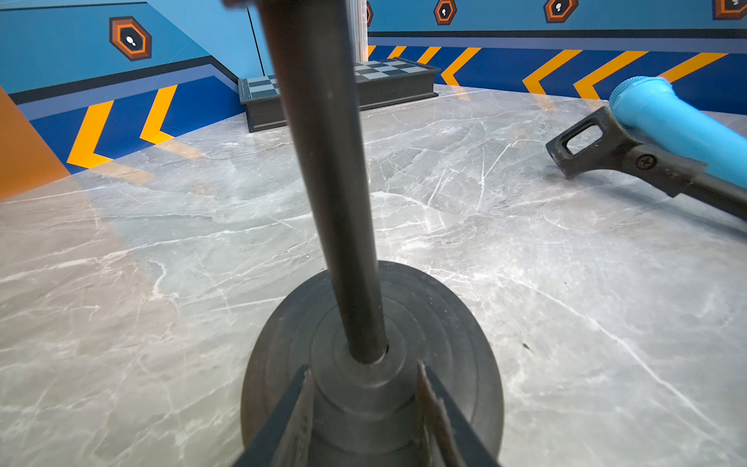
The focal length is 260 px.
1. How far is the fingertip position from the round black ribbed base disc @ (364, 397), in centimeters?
roughly 0.6 cm
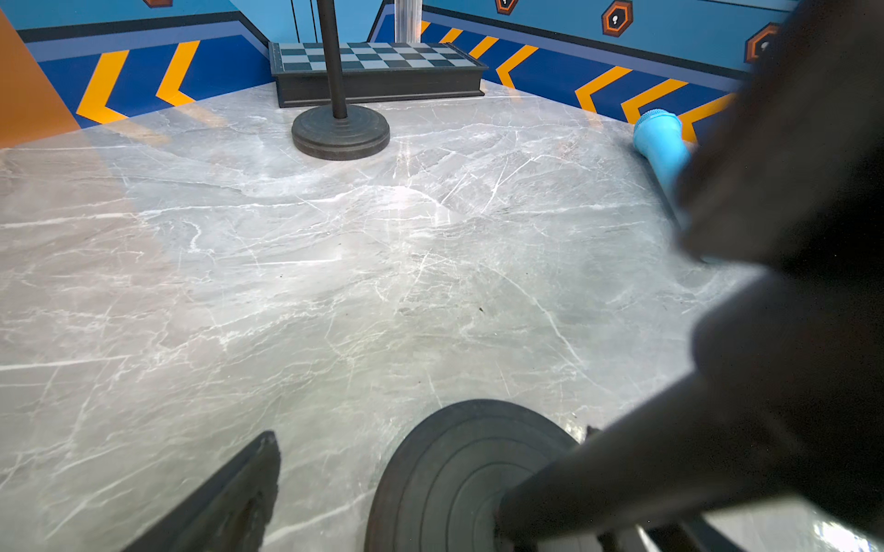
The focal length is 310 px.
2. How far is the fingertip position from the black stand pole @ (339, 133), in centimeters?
roughly 32.3 cm
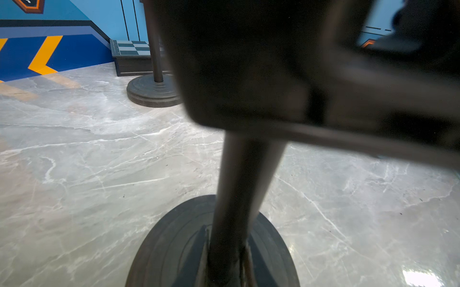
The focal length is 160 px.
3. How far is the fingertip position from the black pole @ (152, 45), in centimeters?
roughly 29.3 cm
